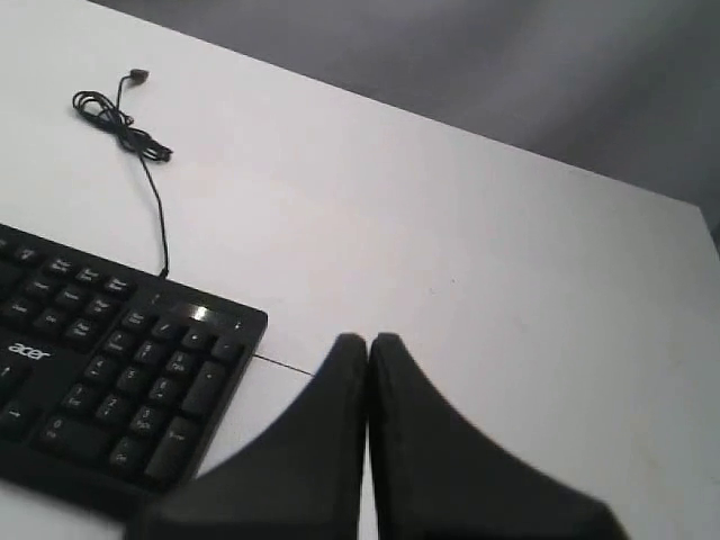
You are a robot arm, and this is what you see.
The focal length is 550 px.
Find out if point (612, 503) is farther than 29 inches from the camera
Reply YES or NO. Answer: NO
Find out if the keyboard @ (107, 378) is farther than 20 inches from the camera
Reply YES or NO. Answer: NO
Find out if point (623, 96) is farther than 70 inches from the camera
Reply YES or NO. Answer: NO
Find out if point (86, 425) is farther than 5.4 inches from the camera
Reply YES or NO. Answer: YES
Find out if point (353, 297) is farther than 9.5 inches from the camera
Reply YES or NO. Answer: YES
Find out if point (491, 68) is farther than 20 inches from the camera
Reply YES or NO. Answer: YES
Of point (285, 477) and point (199, 423), which has the smaller depth? Tell me briefly. Answer: Depth-wise, of point (285, 477) and point (199, 423), the nearer is point (285, 477).
